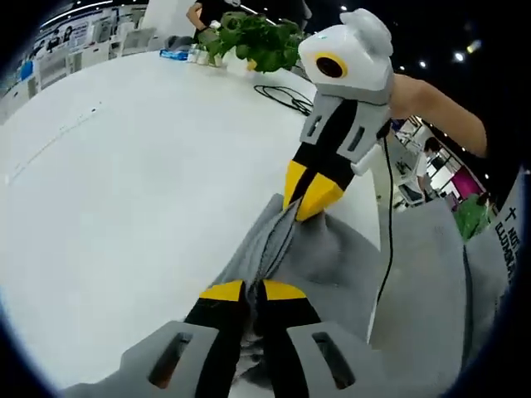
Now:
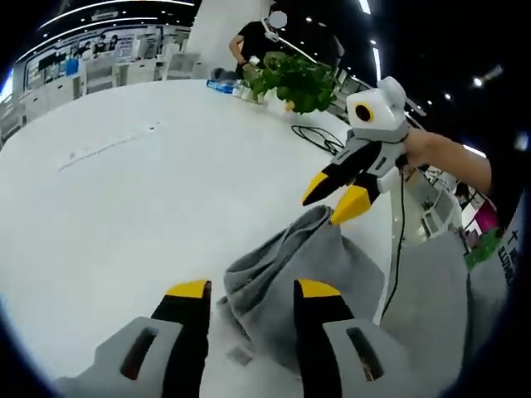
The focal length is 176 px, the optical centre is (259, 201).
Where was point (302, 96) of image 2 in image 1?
[265, 55]
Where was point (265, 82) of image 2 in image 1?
[223, 42]
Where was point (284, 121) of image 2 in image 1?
[246, 82]
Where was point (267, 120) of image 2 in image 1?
[226, 82]
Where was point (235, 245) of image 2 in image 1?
[193, 241]
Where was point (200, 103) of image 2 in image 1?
[151, 74]
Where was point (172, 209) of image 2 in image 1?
[114, 206]
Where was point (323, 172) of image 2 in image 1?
moved
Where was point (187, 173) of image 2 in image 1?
[130, 155]
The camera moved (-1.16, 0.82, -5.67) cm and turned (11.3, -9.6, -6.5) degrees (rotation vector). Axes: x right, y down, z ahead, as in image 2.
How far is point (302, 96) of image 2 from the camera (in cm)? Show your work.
Same point in image 1: (265, 55)
Lens distortion: too large to triangulate
Depth by eye ~ 54.6 cm
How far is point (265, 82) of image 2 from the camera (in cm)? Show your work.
Same point in image 1: (223, 42)
Lens distortion: too large to triangulate
Depth by eye ~ 55.8 cm
